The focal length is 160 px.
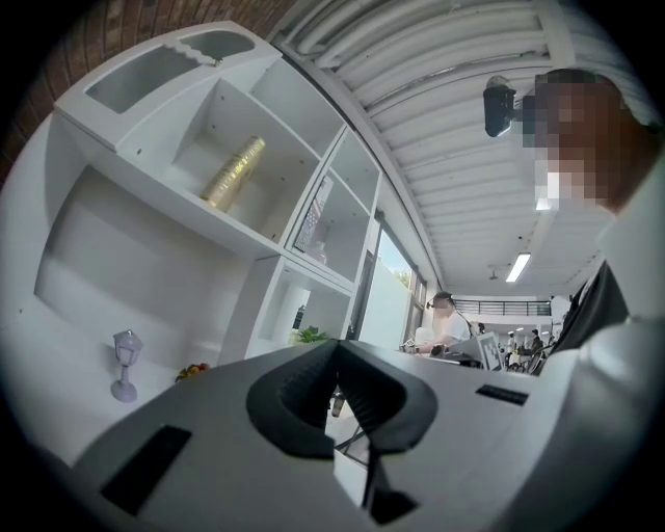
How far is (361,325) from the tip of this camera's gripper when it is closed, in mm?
1566

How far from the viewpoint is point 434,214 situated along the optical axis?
2.05 m

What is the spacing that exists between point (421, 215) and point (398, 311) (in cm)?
157.2

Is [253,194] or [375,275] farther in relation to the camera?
[375,275]

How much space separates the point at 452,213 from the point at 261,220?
8.071 feet

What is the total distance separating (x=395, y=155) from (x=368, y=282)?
56.87 inches

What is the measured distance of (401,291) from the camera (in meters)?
2.58

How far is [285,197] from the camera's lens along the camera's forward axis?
460 mm

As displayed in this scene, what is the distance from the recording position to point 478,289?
11.000ft

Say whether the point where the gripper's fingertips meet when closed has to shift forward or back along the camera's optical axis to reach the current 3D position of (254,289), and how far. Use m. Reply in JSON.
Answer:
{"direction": "forward", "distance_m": 0.246}

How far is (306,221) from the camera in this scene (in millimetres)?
382

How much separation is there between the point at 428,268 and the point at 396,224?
156.9cm

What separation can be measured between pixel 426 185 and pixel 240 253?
2.13 metres

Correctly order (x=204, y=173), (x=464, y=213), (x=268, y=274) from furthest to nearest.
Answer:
(x=464, y=213)
(x=204, y=173)
(x=268, y=274)

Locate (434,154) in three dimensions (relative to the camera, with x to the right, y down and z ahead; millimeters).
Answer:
(1053, -1174, 1281)

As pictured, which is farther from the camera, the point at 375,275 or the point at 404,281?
the point at 404,281

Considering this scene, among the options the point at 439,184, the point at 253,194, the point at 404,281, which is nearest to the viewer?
the point at 253,194

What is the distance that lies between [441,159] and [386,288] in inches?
68.86

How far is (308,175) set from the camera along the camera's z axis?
0.43 meters

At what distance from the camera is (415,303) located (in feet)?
10.06

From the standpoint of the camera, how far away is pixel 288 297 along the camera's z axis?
68.3cm

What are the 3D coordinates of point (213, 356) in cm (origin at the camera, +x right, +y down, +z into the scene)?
(-40.8, 30.9, 40.9)

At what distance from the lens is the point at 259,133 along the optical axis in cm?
36.4

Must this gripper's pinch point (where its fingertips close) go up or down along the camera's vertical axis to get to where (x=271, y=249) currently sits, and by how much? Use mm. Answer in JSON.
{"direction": "up", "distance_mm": 88}

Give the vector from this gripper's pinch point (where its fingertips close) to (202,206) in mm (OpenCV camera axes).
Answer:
(-247, -161, 114)

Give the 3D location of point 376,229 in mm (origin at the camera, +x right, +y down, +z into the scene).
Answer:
(518, -451, 1871)

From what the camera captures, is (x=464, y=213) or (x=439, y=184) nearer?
(x=439, y=184)
